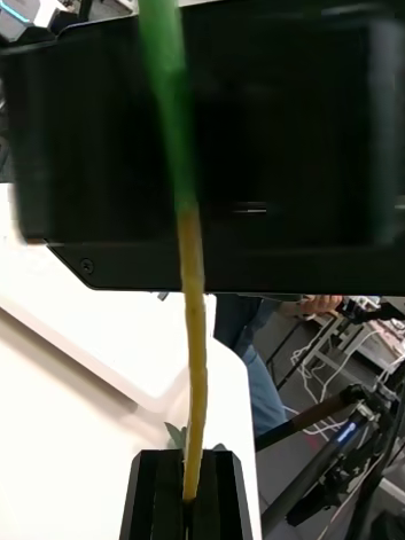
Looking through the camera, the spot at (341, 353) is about 440 cm away.
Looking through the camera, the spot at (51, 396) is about 51 cm away.
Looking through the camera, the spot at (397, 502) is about 256 cm away.
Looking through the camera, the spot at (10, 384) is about 49 cm away.
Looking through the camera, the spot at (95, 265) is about 11 cm away.
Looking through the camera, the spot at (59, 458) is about 45 cm away.
